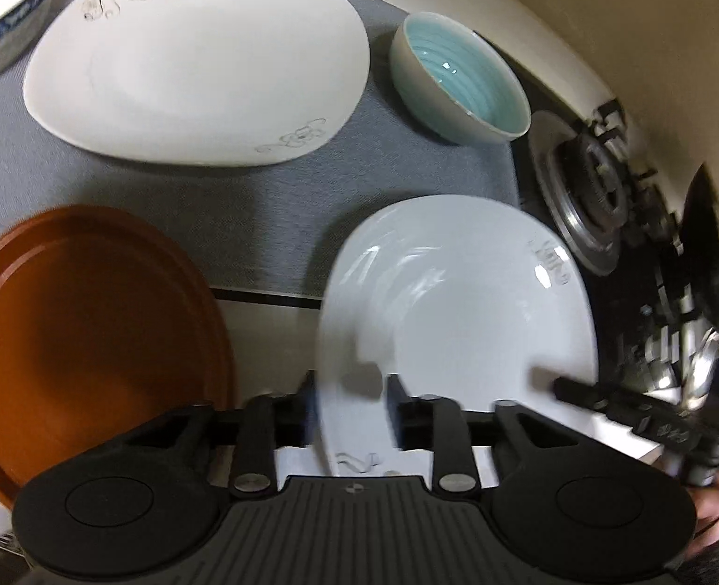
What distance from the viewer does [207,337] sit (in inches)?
5.37

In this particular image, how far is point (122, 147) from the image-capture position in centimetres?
11.6

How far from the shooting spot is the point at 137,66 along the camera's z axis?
0.452 feet

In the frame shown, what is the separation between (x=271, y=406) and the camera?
0.096 m

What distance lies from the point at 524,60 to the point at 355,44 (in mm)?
335

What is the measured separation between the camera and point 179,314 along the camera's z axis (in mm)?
136

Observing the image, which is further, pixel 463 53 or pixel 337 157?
pixel 463 53

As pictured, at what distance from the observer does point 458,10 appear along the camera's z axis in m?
0.322

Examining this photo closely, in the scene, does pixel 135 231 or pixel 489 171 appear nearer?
pixel 135 231

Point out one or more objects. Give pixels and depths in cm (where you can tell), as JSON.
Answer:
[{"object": "burner", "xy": [588, 191], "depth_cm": 29.2}, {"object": "light blue bowl", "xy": [461, 74], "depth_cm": 24.7}, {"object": "blue-patterned bowl", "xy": [13, 28]}, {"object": "grey mat", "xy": [265, 210], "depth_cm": 16.6}, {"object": "brown plate", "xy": [93, 331], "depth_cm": 11.6}]

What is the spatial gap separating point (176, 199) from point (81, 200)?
0.164ft

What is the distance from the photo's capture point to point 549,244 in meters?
0.214

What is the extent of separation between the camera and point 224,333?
0.137 m

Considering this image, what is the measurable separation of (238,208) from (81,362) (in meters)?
0.104

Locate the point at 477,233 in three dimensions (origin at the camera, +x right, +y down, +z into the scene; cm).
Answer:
(6.8, -3.4, 19.2)

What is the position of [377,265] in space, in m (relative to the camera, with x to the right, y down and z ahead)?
(0.008, -0.012, 0.160)

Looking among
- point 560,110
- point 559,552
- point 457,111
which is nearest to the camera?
point 559,552

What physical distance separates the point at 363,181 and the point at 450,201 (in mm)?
52
